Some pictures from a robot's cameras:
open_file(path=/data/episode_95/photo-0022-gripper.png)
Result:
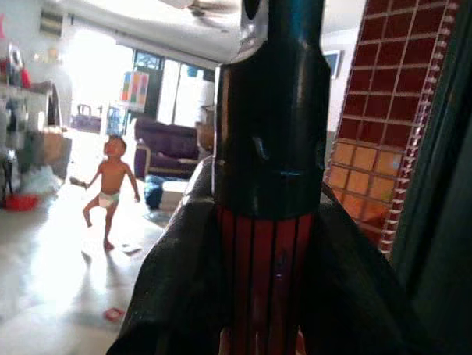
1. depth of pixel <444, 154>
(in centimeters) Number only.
60.2
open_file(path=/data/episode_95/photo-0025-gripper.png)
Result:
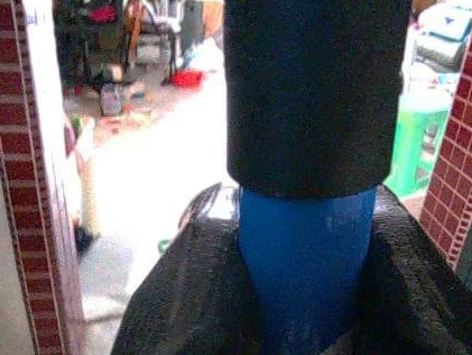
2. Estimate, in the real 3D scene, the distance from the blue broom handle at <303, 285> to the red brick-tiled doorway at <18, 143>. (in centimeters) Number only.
81.1
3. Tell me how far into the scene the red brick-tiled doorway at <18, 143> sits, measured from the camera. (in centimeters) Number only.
78.2
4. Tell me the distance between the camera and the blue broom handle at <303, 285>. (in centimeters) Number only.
6.6
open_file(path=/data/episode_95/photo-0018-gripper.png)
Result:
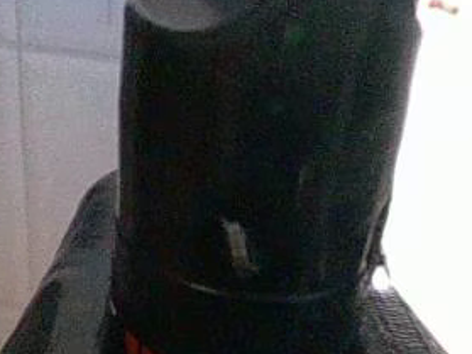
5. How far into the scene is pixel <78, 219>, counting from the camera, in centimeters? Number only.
8.2
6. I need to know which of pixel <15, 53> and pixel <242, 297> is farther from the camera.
pixel <15, 53>
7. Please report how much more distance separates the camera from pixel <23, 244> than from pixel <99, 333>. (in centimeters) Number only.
47.0
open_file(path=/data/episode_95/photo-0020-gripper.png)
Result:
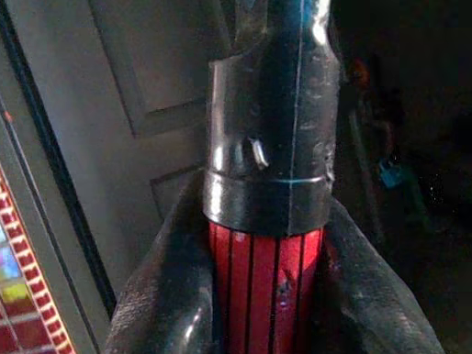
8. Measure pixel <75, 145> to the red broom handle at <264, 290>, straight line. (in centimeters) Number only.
64.0
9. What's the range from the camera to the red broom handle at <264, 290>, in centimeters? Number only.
6.3
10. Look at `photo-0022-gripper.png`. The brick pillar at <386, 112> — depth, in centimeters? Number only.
58.6
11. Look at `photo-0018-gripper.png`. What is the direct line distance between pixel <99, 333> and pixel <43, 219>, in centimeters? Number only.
47.5
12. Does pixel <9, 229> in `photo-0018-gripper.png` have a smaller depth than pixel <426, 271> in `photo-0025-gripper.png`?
No
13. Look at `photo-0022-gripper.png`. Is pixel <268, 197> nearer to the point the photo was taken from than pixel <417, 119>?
Yes
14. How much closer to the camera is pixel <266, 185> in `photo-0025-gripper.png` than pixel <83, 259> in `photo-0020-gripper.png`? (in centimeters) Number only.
54.5
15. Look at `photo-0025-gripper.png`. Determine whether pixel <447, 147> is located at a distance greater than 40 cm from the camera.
Yes
